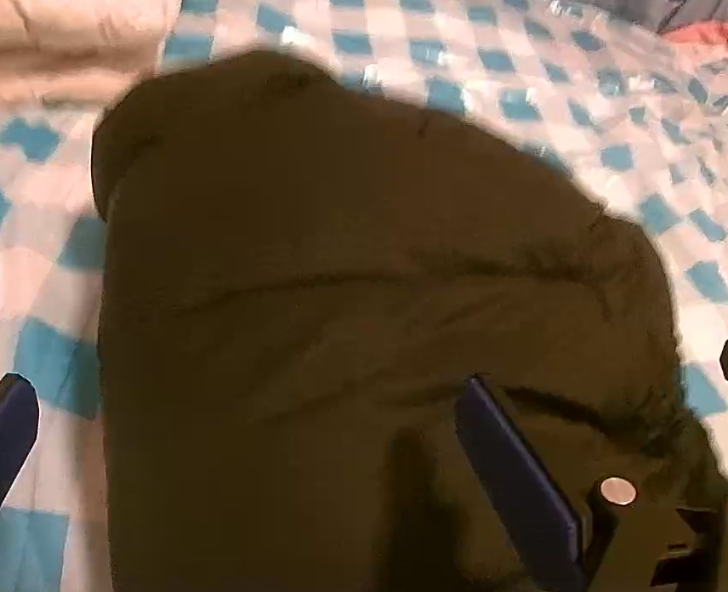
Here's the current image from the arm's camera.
the surface at (351, 419) depth	14.5cm
distance camera to the surface at (194, 253)	18.8cm
distance camera to the surface at (406, 24)	71.4cm
depth reading for the surface at (336, 37)	66.7cm
farther from viewpoint the surface at (73, 241) vs the surface at (406, 490)	the surface at (73, 241)
depth reading for the surface at (145, 429)	15.1cm
measured distance the surface at (73, 241) to the surface at (194, 253)	20.7cm
